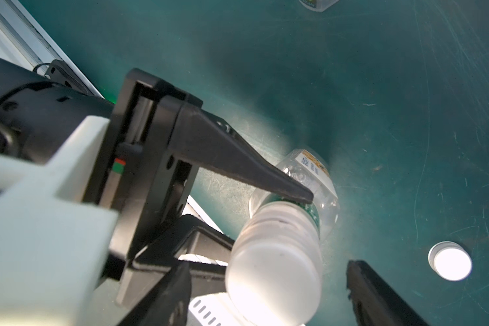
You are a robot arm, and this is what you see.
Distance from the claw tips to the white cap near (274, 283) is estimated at 0.8cm.
